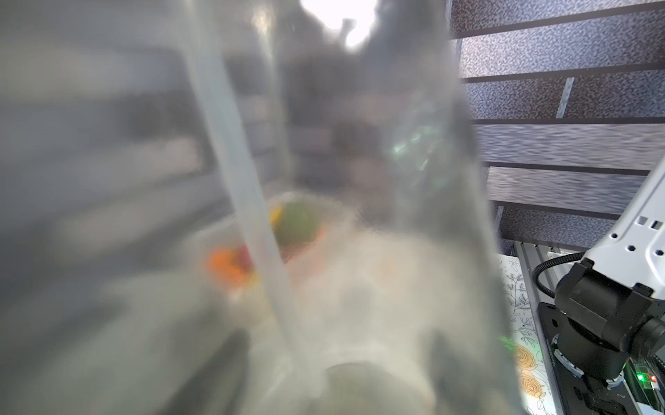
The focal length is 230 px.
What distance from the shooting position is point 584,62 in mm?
439

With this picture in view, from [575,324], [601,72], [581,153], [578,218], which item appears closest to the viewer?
[575,324]

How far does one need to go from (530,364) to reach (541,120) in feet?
1.468

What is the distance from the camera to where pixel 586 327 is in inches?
11.06

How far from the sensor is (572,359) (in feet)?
1.055

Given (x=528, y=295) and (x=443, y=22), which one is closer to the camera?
(x=528, y=295)

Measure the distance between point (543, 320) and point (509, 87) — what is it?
435 millimetres

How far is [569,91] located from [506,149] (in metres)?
0.138

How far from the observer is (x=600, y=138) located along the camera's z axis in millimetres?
465

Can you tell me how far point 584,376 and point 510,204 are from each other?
36.1cm

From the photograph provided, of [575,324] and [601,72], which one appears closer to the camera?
[575,324]

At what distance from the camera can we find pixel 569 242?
21.81 inches

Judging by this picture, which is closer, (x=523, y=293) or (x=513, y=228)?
(x=523, y=293)

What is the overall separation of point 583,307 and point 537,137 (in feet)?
1.223

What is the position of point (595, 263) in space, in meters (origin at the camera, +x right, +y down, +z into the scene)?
(0.312, 0.064, 0.280)

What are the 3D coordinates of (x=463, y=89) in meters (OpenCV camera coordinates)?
(0.294, -0.253, 0.539)

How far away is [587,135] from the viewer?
1.552 ft

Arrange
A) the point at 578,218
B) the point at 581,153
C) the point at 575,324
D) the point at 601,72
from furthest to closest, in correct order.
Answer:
the point at 578,218 > the point at 581,153 > the point at 601,72 > the point at 575,324

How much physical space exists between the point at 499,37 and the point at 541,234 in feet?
1.432

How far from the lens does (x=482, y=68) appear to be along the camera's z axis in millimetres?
510

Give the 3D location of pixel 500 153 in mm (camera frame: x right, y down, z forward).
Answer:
(388, -116, 551)

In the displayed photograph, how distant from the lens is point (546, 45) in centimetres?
45.5

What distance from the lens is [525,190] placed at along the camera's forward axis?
0.556 meters
